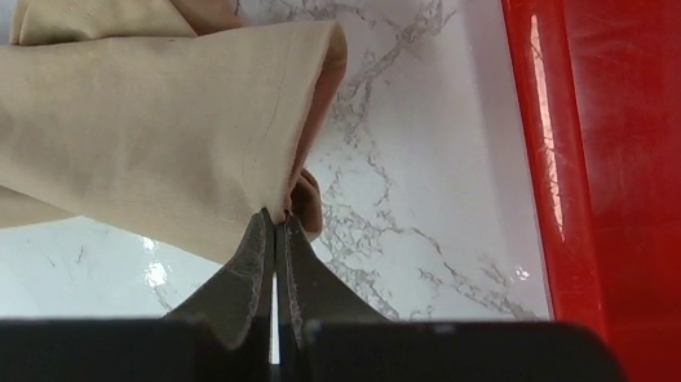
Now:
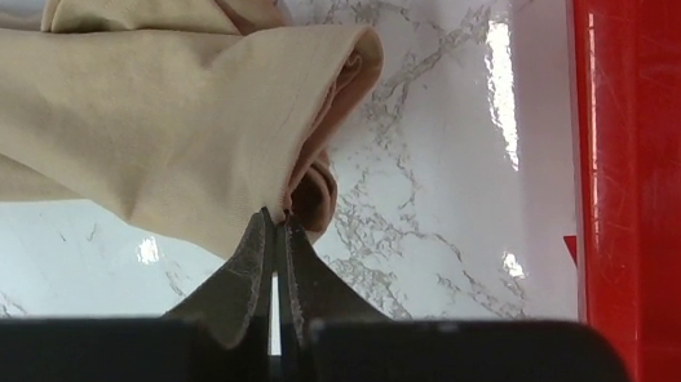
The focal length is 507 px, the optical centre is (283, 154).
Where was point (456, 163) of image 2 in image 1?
[425, 155]
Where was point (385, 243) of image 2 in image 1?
[365, 241]
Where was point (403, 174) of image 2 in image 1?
[375, 171]
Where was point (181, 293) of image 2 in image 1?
[171, 309]
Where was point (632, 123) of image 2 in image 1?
[568, 95]
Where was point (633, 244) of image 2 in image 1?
[585, 215]
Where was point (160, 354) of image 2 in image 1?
on the gripper
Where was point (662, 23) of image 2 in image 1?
[606, 1]
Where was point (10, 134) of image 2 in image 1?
out of view
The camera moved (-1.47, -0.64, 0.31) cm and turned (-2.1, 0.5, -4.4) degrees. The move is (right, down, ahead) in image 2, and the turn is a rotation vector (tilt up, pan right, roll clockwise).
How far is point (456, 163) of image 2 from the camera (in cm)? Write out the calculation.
Match in image 1: (425, 155)
Lens distortion: small
With the camera's turn undone = (425, 155) rotated by (2.1, -0.5, 4.4) degrees = (420, 147)
Disparity in x = 420 - 456 = -36 px
Pixels from centre = 420 - 283 = 137 px
Depth = (focal length * move right - pixels from centre * move ahead) / disparity = (507 * (-1.47) - 137 * 0.31) / (-36) = (-745.29 - 42.47) / (-36) = -787.76 / (-36) = 21.9 cm
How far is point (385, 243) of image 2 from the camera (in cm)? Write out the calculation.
Match in image 1: (365, 241)
Lens distortion: small
With the camera's turn undone = (365, 241) rotated by (2.1, -0.5, 4.4) degrees = (354, 228)
Disparity in x = 354 - 385 = -31 px
Pixels from centre = 354 - 283 = 71 px
Depth = (focal length * move right - pixels from centre * move ahead) / disparity = (507 * (-1.47) - 71 * 0.31) / (-31) = (-745.29 - 22.01) / (-31) = -767.3 / (-31) = 24.8 cm
